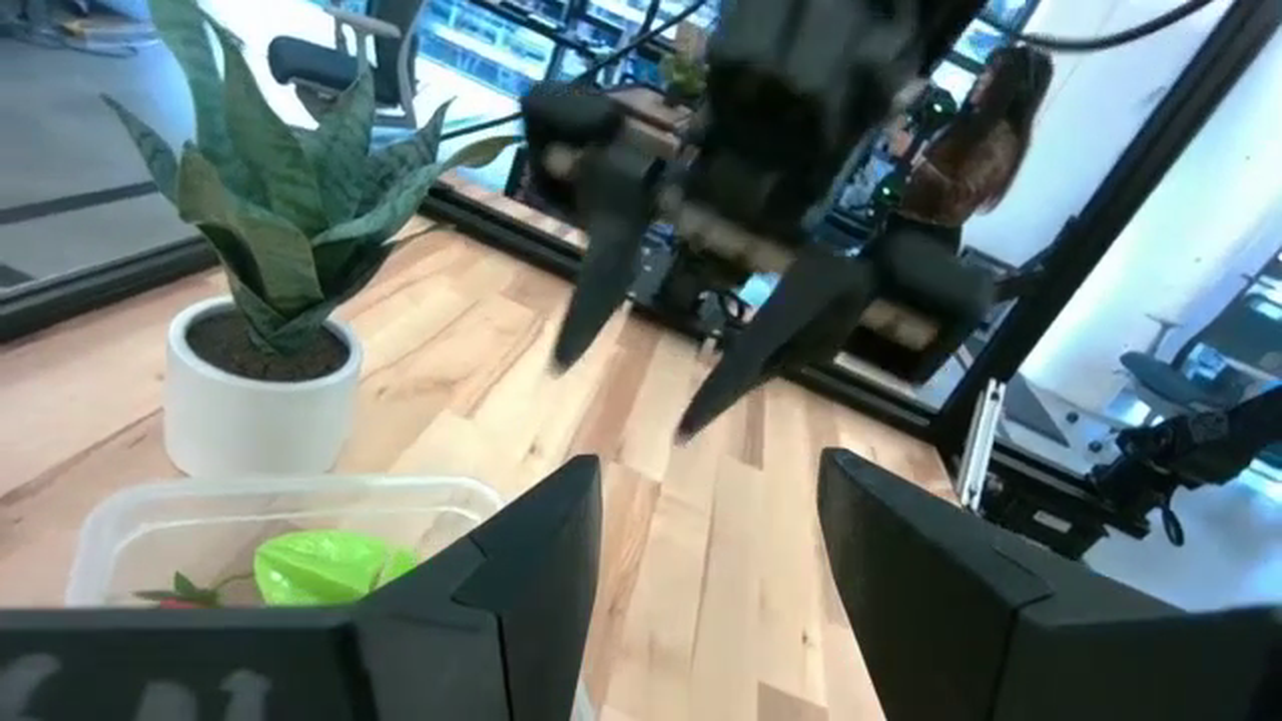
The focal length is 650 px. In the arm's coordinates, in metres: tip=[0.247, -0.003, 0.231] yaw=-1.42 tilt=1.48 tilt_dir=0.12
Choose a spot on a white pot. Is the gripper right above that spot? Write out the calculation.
White pot: at (247, 427)
Going straight down, the gripper lands: below the image
Offset right in the image ≈ -0.158 m
Offset up in the image ≈ 0.196 m
Image right, in the arm's axes = (cos(yaw), sin(yaw)) = (cos(-1.42), sin(-1.42)) = (0.150, -0.989)
Image up, in the arm's axes = (-sin(yaw), cos(yaw)) = (0.989, 0.150)
Move = offset right × image right + offset up × image up = -0.158 × (0.150, -0.989) + 0.196 × (0.989, 0.150) = (0.170, 0.186) m
Goal = tip + move = (0.247, -0.003) + (0.170, 0.186) = (0.417, 0.183) m
Distance to move = √(0.170² + 0.186²) = 0.252 m
Lined up (within 0.02 m)? 0.252 ≥ 0.02, so no
